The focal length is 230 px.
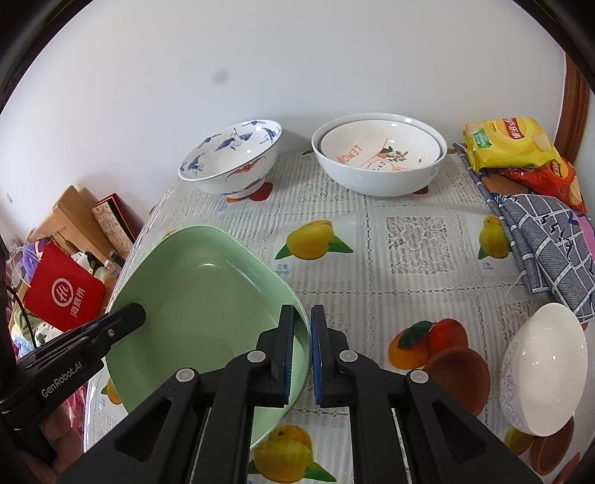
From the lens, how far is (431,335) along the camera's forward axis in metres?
0.183

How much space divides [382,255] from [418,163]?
0.571 ft

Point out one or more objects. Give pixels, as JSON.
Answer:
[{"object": "checked cloth", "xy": [543, 253]}, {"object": "small white bowl", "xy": [539, 369]}, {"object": "red bag", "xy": [63, 294]}]

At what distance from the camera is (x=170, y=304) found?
149 millimetres

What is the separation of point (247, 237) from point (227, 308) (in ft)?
0.555

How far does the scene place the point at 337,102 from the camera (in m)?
0.340

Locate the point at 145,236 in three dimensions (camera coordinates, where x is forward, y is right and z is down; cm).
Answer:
(36.6, -30.0, -3.4)

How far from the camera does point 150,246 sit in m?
0.344

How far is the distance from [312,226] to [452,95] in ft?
1.207

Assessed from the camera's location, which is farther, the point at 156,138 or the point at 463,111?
the point at 156,138

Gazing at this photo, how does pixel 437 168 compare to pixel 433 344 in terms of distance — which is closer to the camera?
pixel 433 344

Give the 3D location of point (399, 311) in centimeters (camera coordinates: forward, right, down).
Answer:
(20.5, 9.5, 5.6)

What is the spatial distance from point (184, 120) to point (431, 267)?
20.28 inches

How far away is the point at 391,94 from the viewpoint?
0.310 m

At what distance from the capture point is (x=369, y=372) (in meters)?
0.066

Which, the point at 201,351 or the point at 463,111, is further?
the point at 463,111

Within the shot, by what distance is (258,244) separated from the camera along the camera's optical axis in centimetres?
28.8

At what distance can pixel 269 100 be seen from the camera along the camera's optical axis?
13.73 inches
